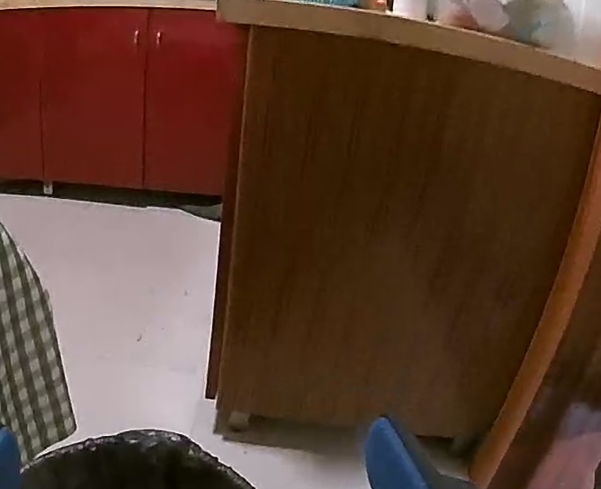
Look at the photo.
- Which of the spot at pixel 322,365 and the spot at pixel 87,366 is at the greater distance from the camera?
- The spot at pixel 87,366, I'd say.
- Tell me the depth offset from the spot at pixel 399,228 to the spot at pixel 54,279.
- 0.611 m more distance.
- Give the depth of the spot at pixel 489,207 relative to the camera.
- Approximately 0.803 m.
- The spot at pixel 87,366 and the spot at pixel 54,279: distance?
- Straight line: 0.409 m.
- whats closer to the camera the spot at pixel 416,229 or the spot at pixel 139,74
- The spot at pixel 416,229 is nearer the lens.
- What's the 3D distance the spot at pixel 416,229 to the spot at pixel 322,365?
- Roughly 0.290 m.
